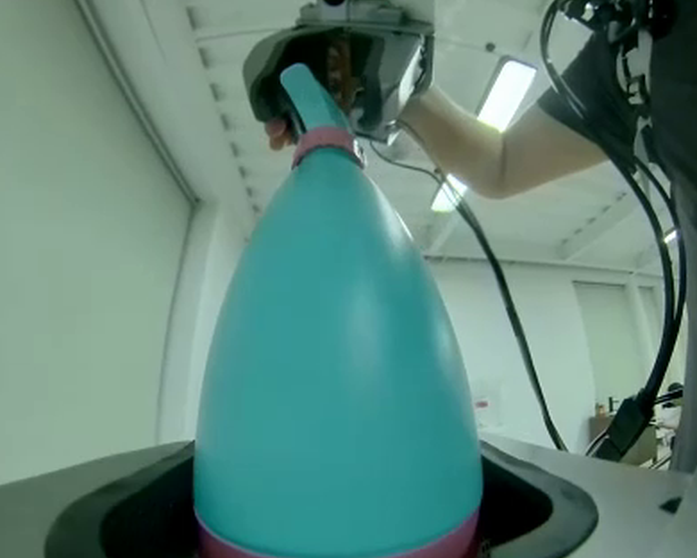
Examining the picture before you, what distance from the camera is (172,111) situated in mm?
1253

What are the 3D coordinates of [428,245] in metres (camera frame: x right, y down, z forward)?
(0.877, -0.371, 2.956)

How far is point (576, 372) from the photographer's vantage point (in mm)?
2543

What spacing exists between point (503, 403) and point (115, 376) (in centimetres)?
312.5

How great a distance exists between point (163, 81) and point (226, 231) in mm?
1253

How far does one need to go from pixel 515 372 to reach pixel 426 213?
6.230 feet

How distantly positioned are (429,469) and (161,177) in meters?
2.02

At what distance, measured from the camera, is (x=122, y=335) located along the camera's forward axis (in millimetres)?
1125

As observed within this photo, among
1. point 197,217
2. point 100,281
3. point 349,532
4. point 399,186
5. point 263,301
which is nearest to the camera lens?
point 349,532

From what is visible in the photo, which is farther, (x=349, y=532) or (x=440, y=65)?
(x=440, y=65)

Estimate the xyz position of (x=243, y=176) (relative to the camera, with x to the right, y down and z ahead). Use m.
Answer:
(-0.894, -0.912, 2.205)

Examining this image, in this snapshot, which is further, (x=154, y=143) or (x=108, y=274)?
(x=154, y=143)

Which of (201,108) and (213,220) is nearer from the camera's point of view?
(201,108)

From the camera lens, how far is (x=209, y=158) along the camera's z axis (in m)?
1.69

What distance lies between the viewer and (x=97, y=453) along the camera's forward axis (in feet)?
2.62

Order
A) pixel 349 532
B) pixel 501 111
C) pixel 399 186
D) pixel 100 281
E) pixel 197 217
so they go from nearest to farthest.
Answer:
1. pixel 349 532
2. pixel 100 281
3. pixel 501 111
4. pixel 197 217
5. pixel 399 186

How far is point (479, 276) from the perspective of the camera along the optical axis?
304.3 cm

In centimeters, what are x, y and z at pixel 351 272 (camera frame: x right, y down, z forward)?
(0.1, -0.2, 6.4)

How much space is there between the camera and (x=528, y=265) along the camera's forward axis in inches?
124.64

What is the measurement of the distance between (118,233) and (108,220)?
0.10 meters

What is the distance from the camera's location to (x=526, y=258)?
3.14 m

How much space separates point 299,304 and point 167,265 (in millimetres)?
1948

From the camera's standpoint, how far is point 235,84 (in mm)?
1462
